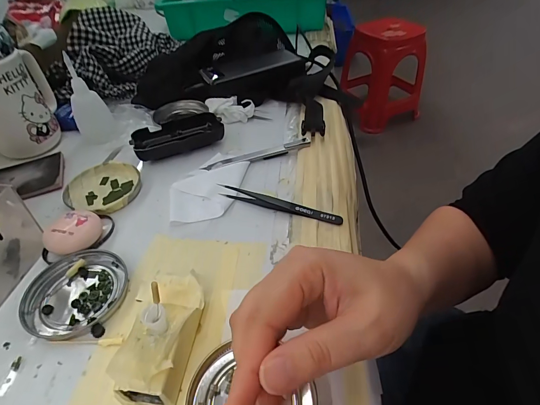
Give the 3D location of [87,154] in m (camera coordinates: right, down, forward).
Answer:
(-0.241, -0.063, 0.436)

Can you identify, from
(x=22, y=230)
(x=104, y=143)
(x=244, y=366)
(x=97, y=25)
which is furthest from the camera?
(x=97, y=25)

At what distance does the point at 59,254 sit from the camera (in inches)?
11.59

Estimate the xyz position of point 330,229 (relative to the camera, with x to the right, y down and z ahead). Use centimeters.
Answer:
(5.7, 2.5, 31.1)

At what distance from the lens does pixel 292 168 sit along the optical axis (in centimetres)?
38.4

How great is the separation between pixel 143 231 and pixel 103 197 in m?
0.076

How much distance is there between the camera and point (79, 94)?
1.318 ft

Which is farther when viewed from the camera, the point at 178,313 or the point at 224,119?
the point at 224,119

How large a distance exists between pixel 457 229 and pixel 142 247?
29.5 centimetres

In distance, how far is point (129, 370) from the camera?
0.632ft

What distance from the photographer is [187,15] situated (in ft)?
2.232

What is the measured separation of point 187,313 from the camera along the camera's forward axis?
0.223 meters

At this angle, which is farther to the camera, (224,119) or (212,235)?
(224,119)

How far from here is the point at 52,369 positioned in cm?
23.2

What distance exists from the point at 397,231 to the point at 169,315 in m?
1.504

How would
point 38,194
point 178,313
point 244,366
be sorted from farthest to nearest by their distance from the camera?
point 38,194
point 178,313
point 244,366

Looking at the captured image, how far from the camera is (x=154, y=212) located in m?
0.342

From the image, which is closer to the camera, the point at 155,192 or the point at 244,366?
the point at 244,366

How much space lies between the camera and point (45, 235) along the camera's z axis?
0.975ft

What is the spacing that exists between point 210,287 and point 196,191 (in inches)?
4.87

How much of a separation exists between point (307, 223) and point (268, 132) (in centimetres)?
17.9

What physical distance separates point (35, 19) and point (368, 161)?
132.4 cm

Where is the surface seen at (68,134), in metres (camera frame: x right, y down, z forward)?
(-0.278, -0.094, 0.455)
